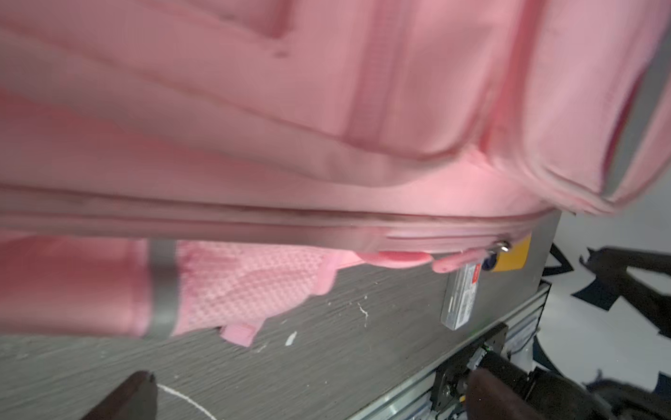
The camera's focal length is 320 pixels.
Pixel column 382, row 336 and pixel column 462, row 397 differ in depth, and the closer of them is pixel column 382, row 336.
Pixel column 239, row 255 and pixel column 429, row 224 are 3.0 inches apart.
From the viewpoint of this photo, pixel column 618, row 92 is 5.4 inches away.
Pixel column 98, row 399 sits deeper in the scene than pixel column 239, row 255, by 1.2 inches.
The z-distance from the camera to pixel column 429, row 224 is 5.3 inches.
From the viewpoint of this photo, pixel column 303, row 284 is 5.5 inches away.
